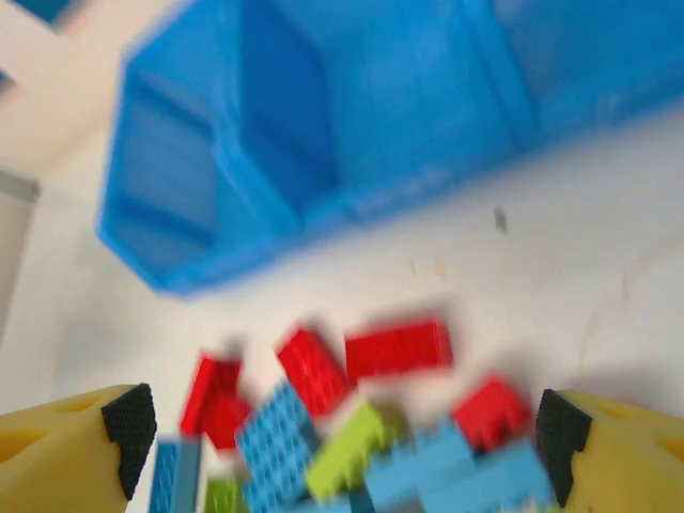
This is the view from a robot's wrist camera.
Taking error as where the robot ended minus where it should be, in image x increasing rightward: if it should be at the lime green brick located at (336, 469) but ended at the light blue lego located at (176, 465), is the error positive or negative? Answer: Negative
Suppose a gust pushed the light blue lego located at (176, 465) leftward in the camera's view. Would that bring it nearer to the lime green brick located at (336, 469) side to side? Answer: No
